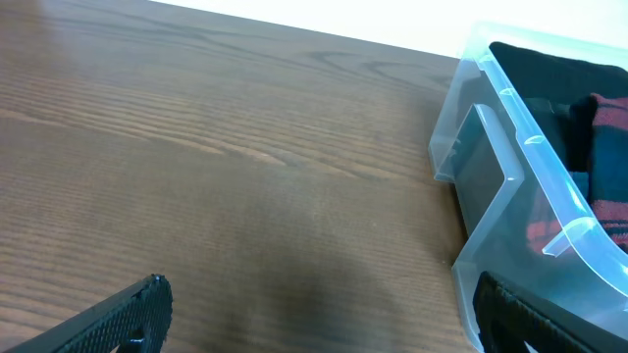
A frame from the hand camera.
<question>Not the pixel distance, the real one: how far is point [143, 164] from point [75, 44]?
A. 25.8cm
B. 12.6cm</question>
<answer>A</answer>
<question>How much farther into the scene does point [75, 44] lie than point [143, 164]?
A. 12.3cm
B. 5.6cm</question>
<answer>A</answer>
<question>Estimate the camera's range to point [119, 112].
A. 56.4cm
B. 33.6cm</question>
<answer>B</answer>
